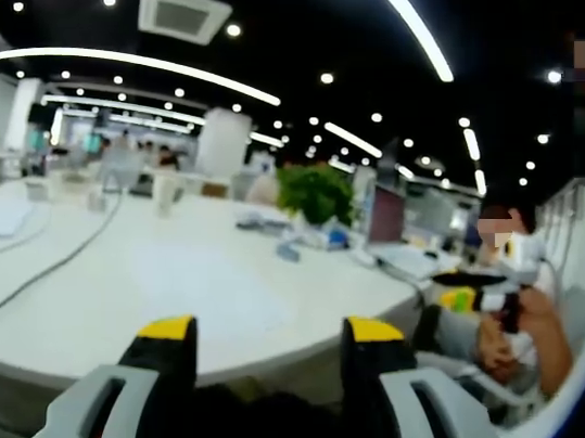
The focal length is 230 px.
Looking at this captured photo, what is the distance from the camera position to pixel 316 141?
5.702 m

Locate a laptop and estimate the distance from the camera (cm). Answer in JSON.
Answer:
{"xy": [389, 220], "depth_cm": 90.1}

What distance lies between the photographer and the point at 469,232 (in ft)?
15.643

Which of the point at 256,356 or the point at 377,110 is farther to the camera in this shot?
the point at 377,110

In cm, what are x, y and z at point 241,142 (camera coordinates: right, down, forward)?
(-122.0, -185.2, 530.7)

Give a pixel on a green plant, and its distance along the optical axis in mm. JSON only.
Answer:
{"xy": [314, 193], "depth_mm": 775}

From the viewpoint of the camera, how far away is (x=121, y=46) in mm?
2276

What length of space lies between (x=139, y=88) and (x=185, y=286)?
611.7 cm

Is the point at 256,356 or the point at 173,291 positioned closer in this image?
the point at 256,356

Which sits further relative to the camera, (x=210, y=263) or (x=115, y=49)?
(x=115, y=49)

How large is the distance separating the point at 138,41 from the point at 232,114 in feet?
10.143

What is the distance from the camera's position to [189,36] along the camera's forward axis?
6.599 ft

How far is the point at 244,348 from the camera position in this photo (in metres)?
0.232

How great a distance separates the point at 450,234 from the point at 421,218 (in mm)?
966

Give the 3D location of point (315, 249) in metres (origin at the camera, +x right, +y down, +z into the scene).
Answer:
(0.074, 0.100, 0.747)

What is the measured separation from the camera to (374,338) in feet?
0.261

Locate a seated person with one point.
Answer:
(548, 338)

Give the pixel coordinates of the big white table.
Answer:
(62, 311)

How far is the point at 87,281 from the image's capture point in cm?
22.7

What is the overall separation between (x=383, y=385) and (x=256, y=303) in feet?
1.036

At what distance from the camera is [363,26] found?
75.15 inches
